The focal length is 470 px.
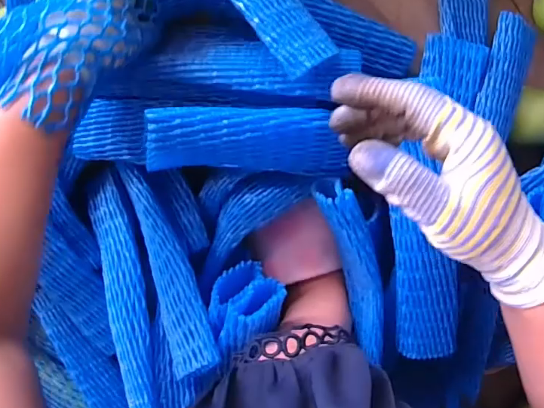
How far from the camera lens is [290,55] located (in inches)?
12.32

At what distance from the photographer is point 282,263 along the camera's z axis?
0.425 m

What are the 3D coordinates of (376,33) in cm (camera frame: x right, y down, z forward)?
(9.1, -14.7, 37.7)

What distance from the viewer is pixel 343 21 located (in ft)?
1.209

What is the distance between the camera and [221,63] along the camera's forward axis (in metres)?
0.359

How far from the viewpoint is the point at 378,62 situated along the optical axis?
0.392 m

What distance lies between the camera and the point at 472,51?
0.378m

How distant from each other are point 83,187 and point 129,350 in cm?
17.4

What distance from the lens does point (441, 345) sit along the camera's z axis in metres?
0.377

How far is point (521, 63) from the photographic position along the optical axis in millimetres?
356

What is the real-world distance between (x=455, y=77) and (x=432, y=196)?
204mm

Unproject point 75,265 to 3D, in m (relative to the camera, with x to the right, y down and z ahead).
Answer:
(-0.181, 0.062, 0.402)

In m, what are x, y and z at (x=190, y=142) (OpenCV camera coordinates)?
(-0.056, -0.041, 0.314)

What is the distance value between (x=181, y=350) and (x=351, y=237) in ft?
0.531

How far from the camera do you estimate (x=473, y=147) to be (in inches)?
8.43
